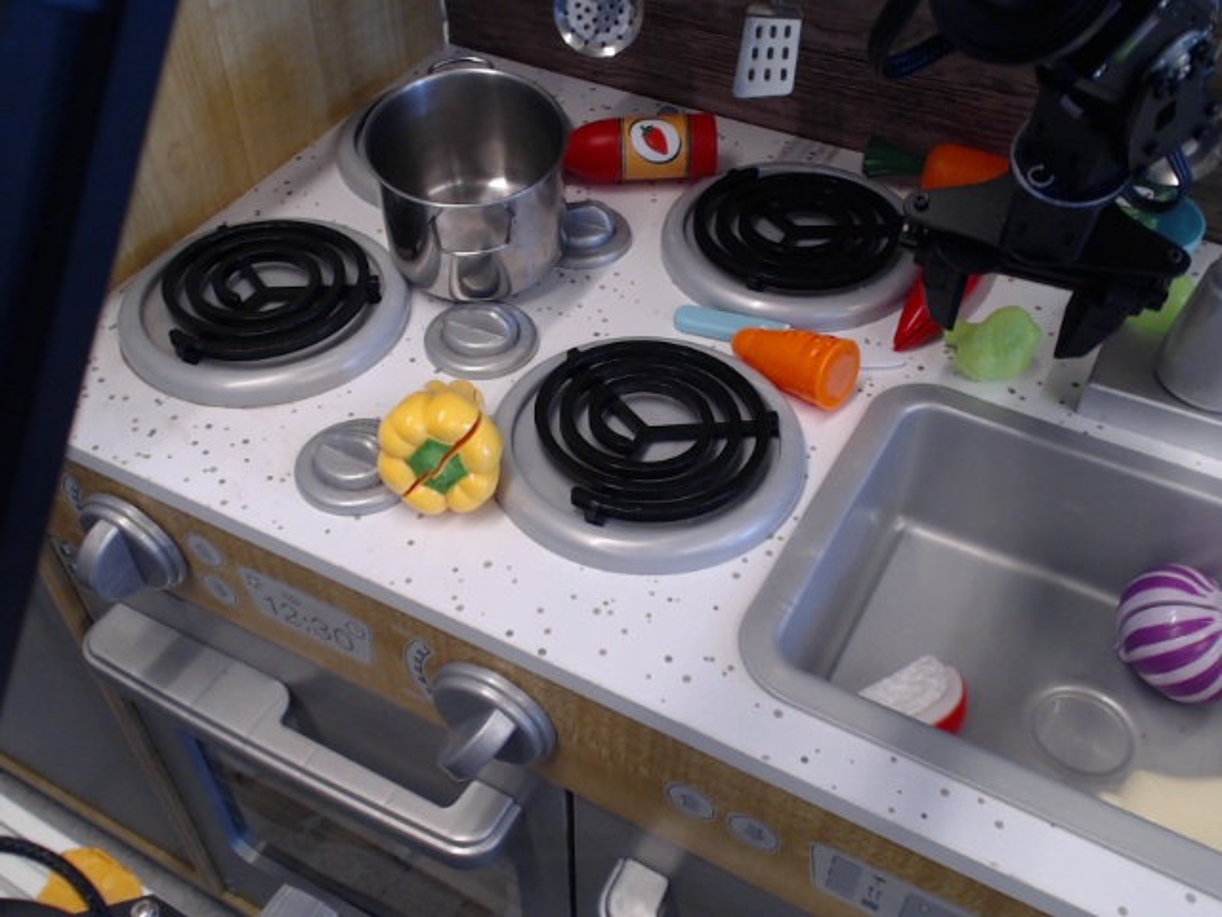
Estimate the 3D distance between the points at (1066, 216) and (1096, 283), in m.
0.050
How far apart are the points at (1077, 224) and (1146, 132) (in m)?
0.059
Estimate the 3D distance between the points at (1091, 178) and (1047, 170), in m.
0.018
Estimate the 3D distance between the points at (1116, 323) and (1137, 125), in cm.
12.0
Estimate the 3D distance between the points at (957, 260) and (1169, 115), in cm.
10.8
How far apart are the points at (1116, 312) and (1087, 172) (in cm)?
8.4
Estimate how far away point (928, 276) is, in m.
0.462
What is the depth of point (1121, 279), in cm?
43.7
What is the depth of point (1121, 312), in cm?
44.0
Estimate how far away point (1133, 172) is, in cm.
37.3
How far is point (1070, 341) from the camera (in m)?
0.473
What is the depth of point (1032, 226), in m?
0.418
